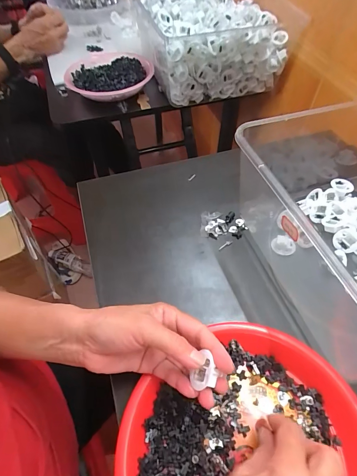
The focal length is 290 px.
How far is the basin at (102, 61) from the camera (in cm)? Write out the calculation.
Opposite edges: (63, 75), (153, 75)
Real span ≈ 20.1 cm
Apparent span = 153 − 63 = 90 px
Depth = focal length × real span / apparent span = 290 × 20.1 / 90 = 64.8 cm
